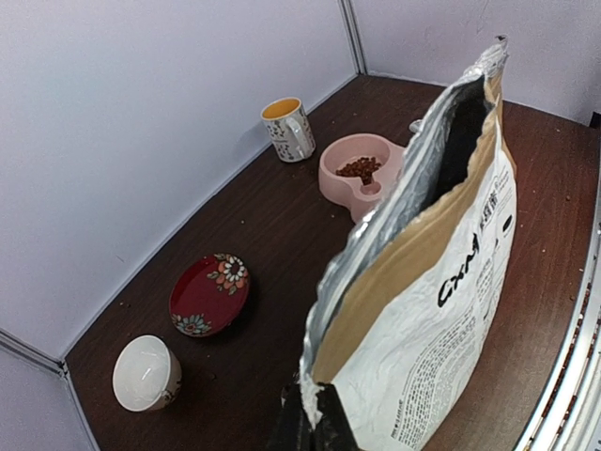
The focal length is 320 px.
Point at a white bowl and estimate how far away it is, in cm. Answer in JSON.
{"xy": [146, 375], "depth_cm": 41.4}
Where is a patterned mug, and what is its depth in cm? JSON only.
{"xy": [285, 117], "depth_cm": 58.0}
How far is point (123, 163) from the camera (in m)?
0.54
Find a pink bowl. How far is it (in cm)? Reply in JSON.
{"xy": [347, 192], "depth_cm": 52.0}
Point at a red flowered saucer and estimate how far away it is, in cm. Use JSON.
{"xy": [209, 295], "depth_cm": 50.6}
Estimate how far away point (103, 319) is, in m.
0.55
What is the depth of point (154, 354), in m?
0.42
